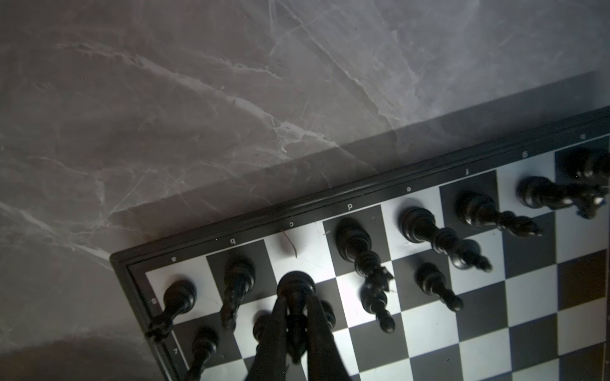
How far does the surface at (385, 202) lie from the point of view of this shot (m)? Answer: 0.125
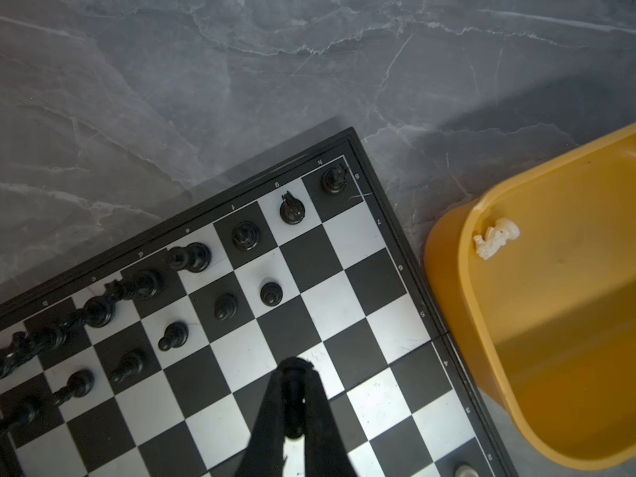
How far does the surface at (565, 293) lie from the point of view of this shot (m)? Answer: 0.240
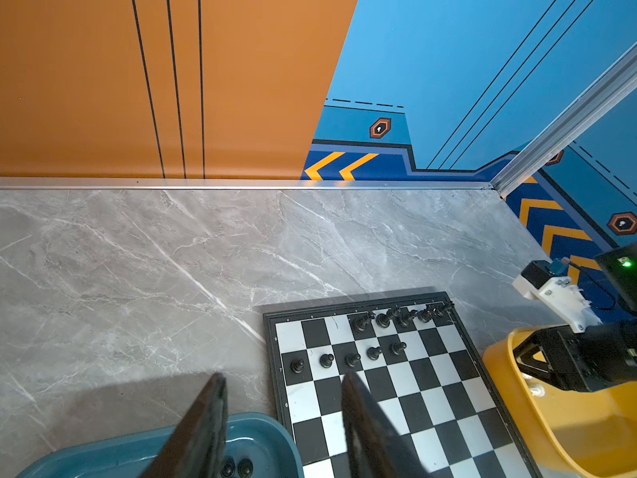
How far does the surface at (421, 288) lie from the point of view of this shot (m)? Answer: 0.502
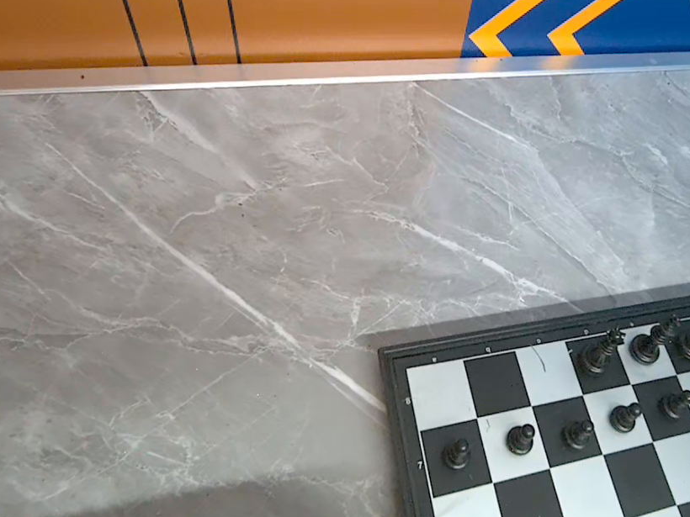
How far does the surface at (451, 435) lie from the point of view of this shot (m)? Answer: 0.326
